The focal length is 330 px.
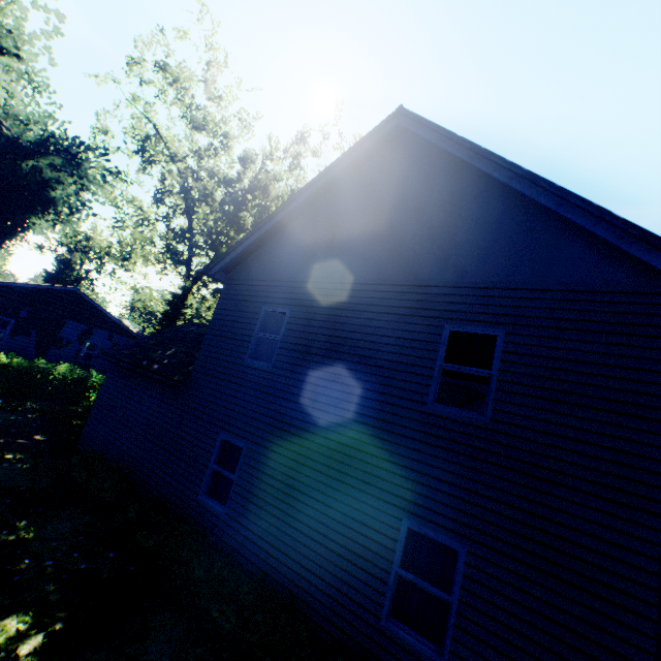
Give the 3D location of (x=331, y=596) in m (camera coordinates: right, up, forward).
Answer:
(0.01, -4.68, 5.82)

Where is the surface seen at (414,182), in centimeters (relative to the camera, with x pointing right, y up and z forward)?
(200, 352, 785)

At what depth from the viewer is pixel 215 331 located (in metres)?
9.98

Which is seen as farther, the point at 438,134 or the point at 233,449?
the point at 233,449

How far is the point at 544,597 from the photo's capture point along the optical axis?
14.5 feet

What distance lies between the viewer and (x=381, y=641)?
5.21 meters

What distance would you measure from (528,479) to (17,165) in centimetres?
3092

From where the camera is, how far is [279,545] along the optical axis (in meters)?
6.64

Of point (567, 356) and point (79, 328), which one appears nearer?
point (567, 356)

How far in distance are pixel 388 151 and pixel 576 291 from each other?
18.9 feet

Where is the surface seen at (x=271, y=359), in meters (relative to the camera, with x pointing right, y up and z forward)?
(-2.22, -1.10, 12.34)

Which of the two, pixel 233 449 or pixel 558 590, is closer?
pixel 558 590

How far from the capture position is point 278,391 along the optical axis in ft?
26.1

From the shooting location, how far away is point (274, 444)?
750 centimetres

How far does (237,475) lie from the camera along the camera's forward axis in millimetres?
7754

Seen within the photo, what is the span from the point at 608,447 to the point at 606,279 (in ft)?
8.41

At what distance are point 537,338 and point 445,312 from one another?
160 cm

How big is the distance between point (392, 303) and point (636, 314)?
3888 mm

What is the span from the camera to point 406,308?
6879 mm

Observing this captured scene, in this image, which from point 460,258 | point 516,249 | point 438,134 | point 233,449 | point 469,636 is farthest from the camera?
point 233,449

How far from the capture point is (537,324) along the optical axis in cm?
551

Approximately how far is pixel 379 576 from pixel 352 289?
5.56 m

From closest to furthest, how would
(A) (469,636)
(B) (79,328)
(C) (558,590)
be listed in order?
(C) (558,590)
(A) (469,636)
(B) (79,328)
